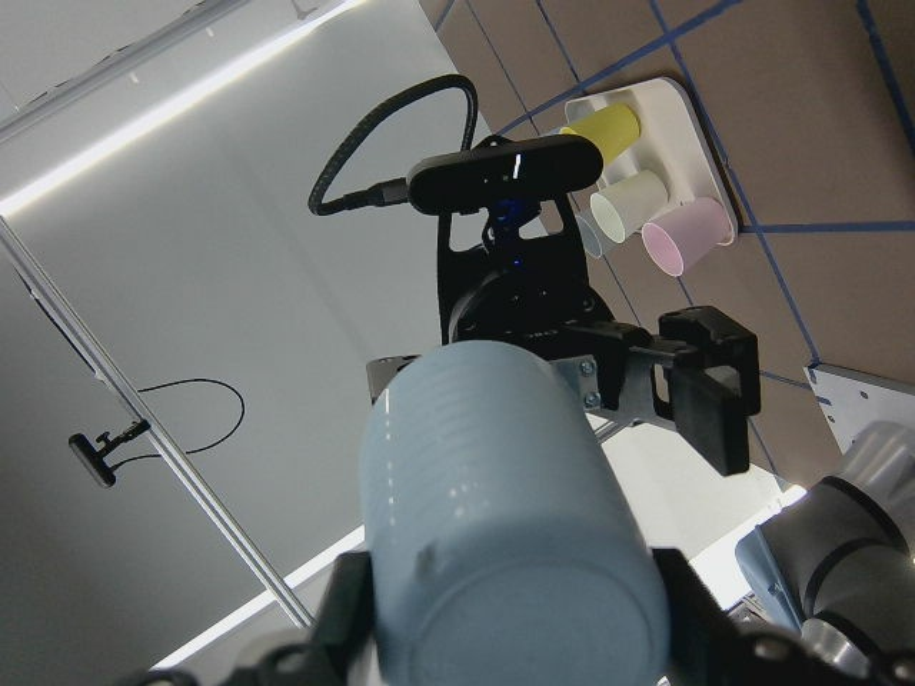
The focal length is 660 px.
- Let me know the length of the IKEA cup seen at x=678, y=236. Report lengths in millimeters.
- About 101mm.
